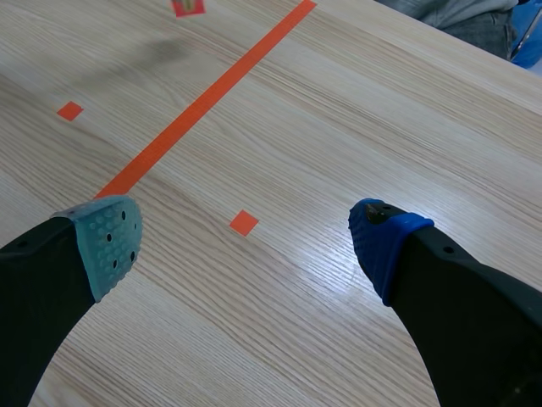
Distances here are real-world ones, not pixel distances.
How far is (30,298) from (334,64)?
41.5 cm

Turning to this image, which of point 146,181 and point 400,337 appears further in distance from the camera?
point 146,181

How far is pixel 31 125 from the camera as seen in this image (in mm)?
329

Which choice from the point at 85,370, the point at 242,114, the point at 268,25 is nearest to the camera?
the point at 85,370

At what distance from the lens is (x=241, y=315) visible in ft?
0.893

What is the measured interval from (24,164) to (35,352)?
30.1cm

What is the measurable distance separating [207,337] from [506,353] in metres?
0.235

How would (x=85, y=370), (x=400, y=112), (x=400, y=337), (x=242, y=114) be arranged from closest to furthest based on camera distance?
(x=85, y=370) < (x=400, y=337) < (x=242, y=114) < (x=400, y=112)

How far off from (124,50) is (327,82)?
0.802 feet

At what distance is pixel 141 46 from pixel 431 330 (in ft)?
1.413

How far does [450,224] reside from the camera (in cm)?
33.2

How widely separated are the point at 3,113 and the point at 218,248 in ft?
0.865

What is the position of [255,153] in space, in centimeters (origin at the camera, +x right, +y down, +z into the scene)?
(-2.2, -5.0, 34.4)

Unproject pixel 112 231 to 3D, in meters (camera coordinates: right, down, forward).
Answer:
(-0.053, 0.009, 0.107)

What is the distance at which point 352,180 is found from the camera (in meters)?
0.343

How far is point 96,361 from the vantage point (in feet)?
0.806

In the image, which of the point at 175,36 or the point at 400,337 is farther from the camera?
the point at 175,36

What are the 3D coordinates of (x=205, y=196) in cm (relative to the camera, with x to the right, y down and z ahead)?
(-6.8, -0.5, 31.6)

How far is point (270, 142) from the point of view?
353mm

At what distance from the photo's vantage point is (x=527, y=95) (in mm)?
430

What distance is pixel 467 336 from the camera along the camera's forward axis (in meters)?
0.073

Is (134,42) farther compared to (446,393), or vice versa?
(134,42)

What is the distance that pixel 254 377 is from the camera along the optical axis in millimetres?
253
